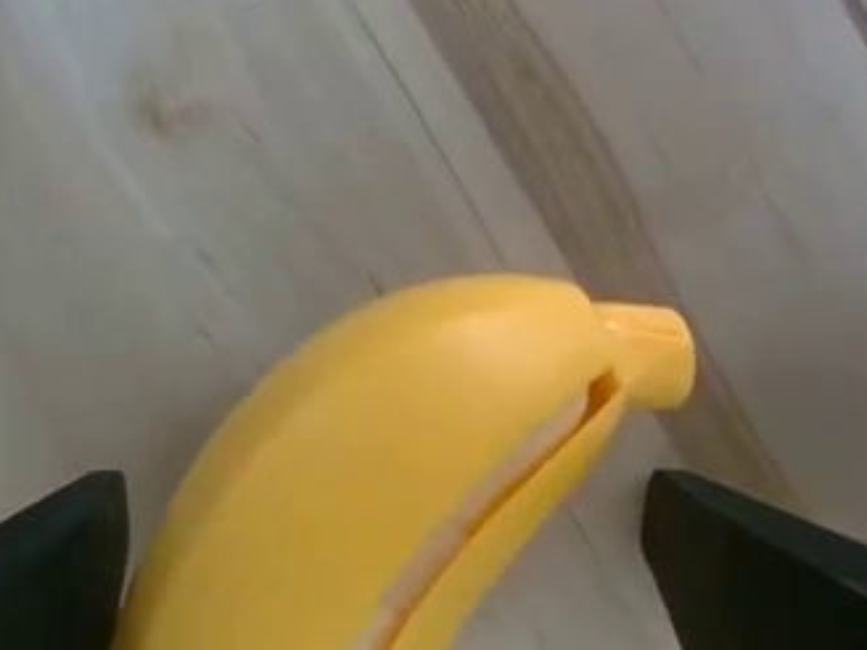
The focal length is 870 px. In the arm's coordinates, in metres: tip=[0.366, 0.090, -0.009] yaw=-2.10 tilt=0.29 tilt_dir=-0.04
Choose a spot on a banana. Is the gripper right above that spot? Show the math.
Banana: at (379, 479)
Spot straight below the gripper: (415, 507)
Error right in the image ≈ -0.002 m
Error up in the image ≈ 0.011 m
Image right, in the arm's axes = (cos(yaw), sin(yaw)) = (cos(-2.10), sin(-2.10)) = (-0.505, -0.863)
Image up, in the arm's axes = (-sin(yaw), cos(yaw)) = (0.863, -0.505)
Move = error right × image right + error up × image up = -0.002 × (-0.505, -0.863) + 0.011 × (0.863, -0.505) = (0.011, -0.004) m
Target = tip + move = (0.366, 0.090) + (0.011, -0.004) = (0.377, 0.086) m
Distance to move = √(0.011² + (-0.004)²) = 0.012 m
Lined up (within 0.02 m)? 0.012 < 0.02, so yes
